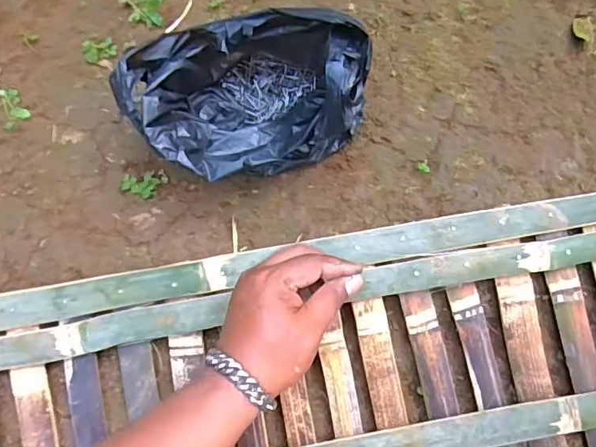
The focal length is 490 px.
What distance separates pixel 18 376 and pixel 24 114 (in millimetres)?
253

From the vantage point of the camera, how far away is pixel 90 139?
20.11 inches

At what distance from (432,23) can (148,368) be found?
0.444 m

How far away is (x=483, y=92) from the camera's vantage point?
19.36 inches

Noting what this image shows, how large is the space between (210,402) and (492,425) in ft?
0.840

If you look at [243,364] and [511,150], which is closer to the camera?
[243,364]

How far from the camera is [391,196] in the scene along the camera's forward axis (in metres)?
0.484

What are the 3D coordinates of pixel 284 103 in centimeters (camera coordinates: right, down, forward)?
(-1.1, -11.9, 48.9)

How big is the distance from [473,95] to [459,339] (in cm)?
24.7

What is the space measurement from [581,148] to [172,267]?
0.418 meters

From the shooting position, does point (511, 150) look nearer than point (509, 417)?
No

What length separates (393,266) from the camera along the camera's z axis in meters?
0.452

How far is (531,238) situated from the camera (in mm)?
460

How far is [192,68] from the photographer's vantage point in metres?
0.443

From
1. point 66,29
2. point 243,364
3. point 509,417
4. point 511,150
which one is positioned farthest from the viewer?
point 66,29

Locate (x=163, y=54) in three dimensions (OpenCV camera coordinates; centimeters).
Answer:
(-11.5, -14.7, 44.0)

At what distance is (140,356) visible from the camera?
467 millimetres

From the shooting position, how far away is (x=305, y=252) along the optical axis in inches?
15.56

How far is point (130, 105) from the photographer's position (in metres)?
0.426

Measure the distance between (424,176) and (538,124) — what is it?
0.426 feet

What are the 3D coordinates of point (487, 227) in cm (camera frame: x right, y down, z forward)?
(18.0, 0.3, 44.9)

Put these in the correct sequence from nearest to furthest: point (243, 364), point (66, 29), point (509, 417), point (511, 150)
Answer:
point (243, 364)
point (509, 417)
point (511, 150)
point (66, 29)
